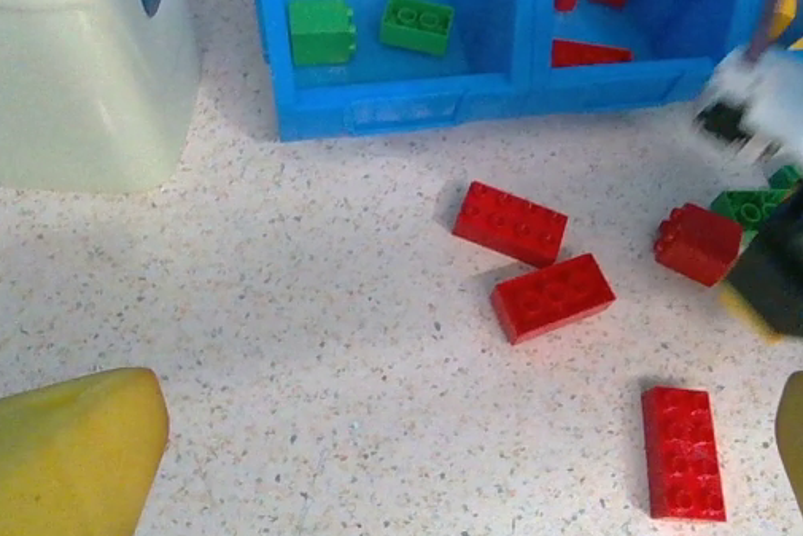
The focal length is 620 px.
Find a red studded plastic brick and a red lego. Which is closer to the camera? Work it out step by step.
Red studded plastic brick: pixel (684, 473), depth: about 30.9 cm
Red lego: pixel (500, 221), depth: about 37.1 cm
Compare the depths: 30.9 < 37.1
Closer: red studded plastic brick
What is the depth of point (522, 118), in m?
0.44
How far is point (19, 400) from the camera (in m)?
0.08
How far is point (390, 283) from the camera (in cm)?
36.1
